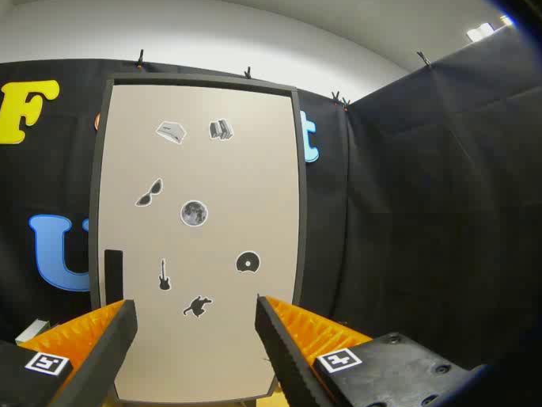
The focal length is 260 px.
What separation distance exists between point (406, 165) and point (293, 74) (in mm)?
963

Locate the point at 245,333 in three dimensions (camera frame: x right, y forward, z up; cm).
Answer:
(-2.9, 41.9, -27.2)

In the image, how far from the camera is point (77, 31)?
2.589ft

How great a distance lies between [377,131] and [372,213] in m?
0.40

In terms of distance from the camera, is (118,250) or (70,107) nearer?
(118,250)

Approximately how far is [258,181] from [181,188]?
131mm

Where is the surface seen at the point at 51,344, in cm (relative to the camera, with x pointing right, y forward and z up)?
(-8.9, 6.7, -7.7)

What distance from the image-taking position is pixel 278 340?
11.6 centimetres

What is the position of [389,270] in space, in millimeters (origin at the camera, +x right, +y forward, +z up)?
(500, 949, -304)

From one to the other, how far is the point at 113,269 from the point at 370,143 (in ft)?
3.62

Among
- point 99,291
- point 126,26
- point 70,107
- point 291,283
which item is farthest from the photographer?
point 126,26

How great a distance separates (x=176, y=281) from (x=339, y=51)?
83.11 inches

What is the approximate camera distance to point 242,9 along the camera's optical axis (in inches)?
52.17

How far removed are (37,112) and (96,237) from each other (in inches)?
31.24

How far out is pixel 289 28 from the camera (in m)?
1.49

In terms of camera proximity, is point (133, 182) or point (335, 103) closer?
point (133, 182)

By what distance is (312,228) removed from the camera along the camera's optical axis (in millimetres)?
1193

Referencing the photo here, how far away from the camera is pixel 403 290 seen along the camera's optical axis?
2.837 feet

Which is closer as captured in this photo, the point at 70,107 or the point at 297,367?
the point at 297,367

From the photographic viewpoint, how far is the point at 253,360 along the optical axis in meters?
0.42

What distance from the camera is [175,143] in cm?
39.8

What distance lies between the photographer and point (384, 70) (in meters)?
1.90

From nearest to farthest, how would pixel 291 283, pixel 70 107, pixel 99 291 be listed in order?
pixel 99 291 → pixel 291 283 → pixel 70 107
